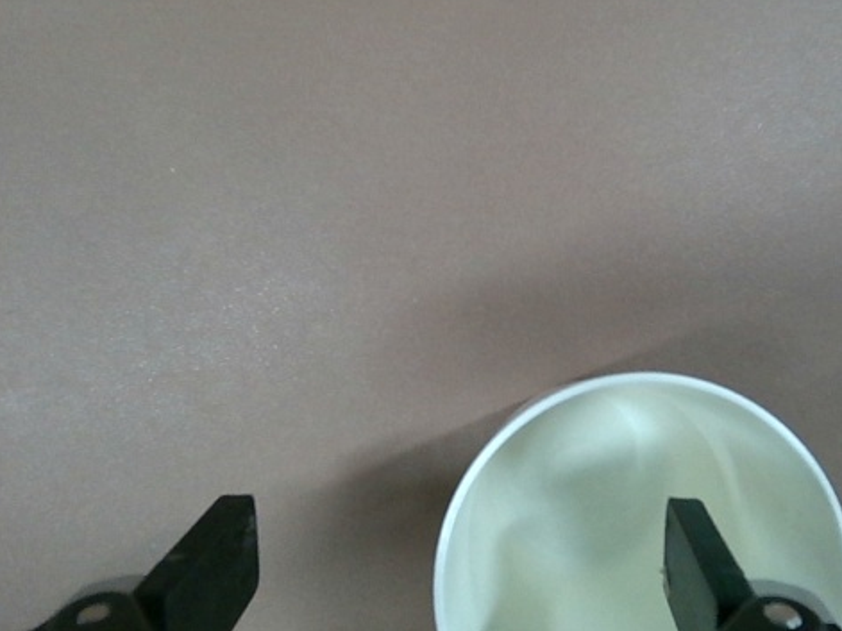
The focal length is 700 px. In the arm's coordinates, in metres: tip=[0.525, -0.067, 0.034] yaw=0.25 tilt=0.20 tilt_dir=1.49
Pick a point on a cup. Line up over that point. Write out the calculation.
Cup: pixel (553, 606)
Where the gripper would land: (460, 536)
Gap right in the picture ≈ 0.024 m
Gap up in the picture ≈ -0.025 m
Picture right, in the arm's axes = (cos(yaw), sin(yaw)) = (cos(0.25), sin(0.25)) = (0.969, 0.247)
Picture up, in the arm's axes = (-sin(yaw), cos(yaw)) = (-0.247, 0.969)
Move = gap right × picture right + gap up × picture up = 0.024 × (0.969, 0.247) + (-0.025) × (-0.247, 0.969) = (0.029, -0.018) m
Target = tip + move = (0.525, -0.067) + (0.029, -0.018) = (0.554, -0.085) m
Length of the move = √(0.029² + (-0.018)²) = 0.034 m
Lined up to begin with (within 0.02 m)? 0.034 ≥ 0.02, so no
